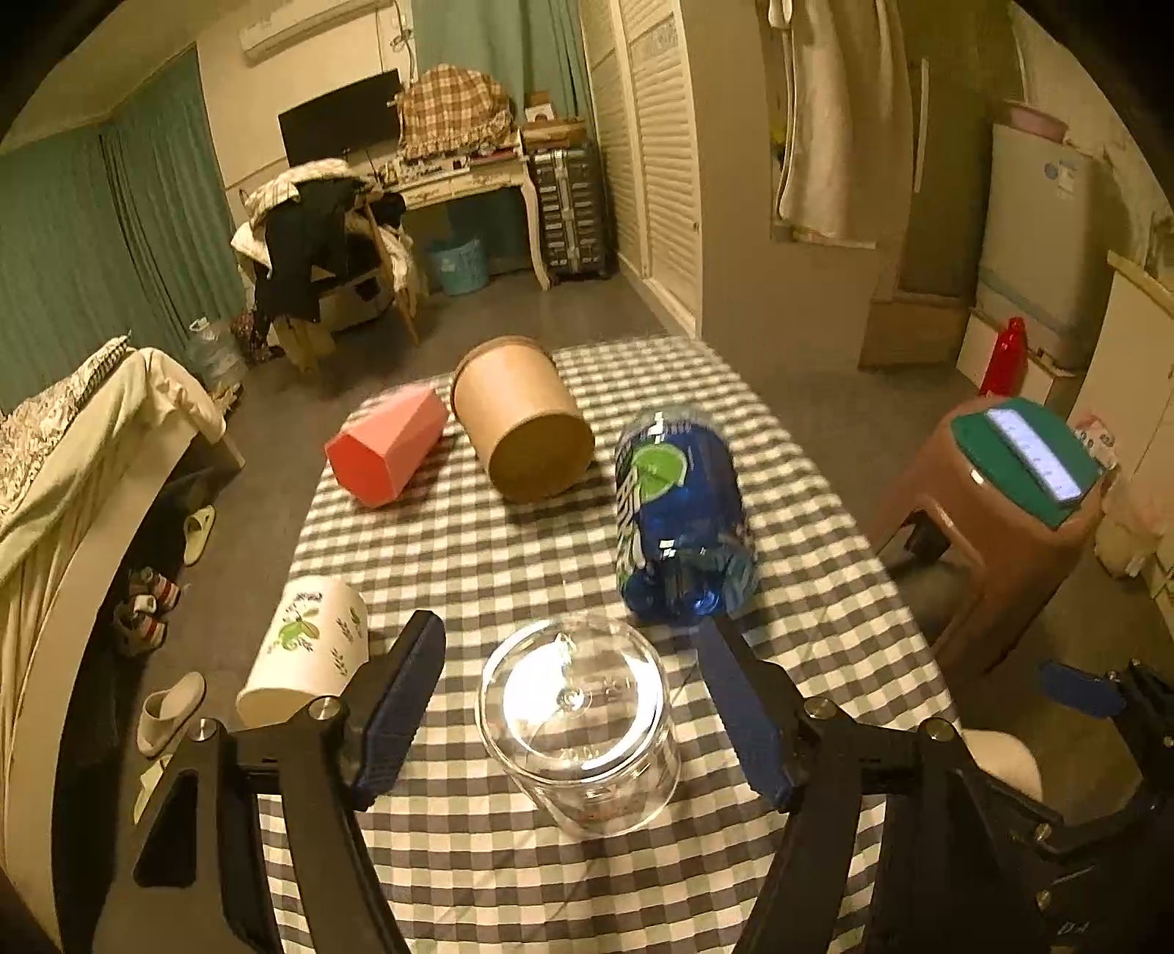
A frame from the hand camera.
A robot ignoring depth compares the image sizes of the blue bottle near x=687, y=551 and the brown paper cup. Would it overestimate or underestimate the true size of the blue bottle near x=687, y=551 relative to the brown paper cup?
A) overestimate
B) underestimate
A)
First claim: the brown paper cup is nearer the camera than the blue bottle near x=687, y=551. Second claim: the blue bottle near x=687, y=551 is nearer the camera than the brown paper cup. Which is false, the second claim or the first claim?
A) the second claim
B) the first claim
B)
